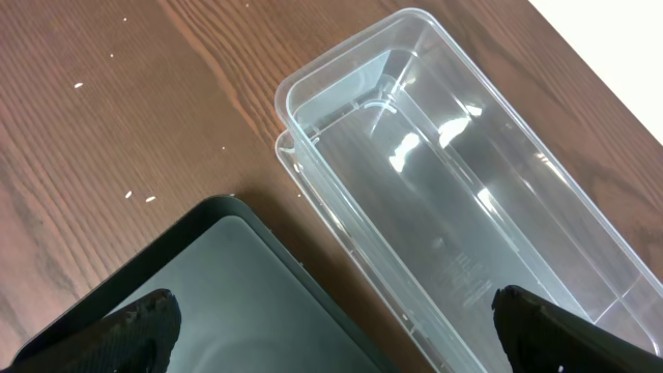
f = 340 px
Is the point at column 260, row 260 in excess of 30 inches from the lens? Yes or no?
Answer:
no
I need the actual distance from the point at column 118, row 127 to the point at column 260, row 260, not the on-screen one. Answer in inches.
Answer:
around 6.8 inches
How far does the point at column 609, row 128 sit from the point at column 489, row 174, in inches?
Answer:
around 6.5 inches
The point at column 184, row 307 — depth, in inches?
Answer:
around 10.5 inches
What's the distance from my viewpoint to the point at column 636, row 183, in inches?
Answer:
around 14.0 inches
What's the depth to the point at column 563, row 131, in inches?
Answer:
around 14.1 inches
